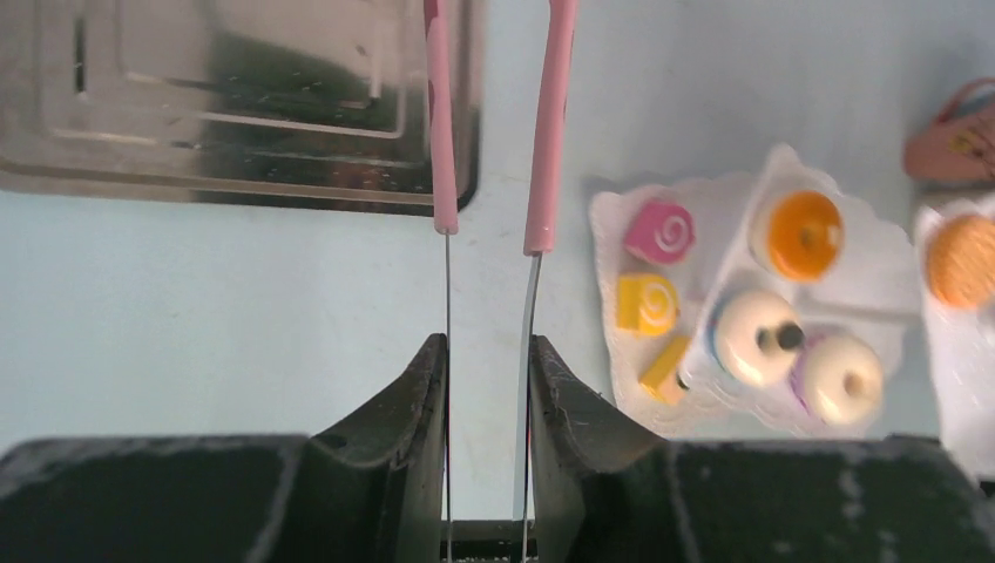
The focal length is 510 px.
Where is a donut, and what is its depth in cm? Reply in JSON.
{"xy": [796, 233], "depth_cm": 35.9}
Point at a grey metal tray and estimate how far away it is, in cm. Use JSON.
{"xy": [181, 100], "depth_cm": 36.3}
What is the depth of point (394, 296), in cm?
42.2
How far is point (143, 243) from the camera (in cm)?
35.8
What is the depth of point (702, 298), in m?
0.52
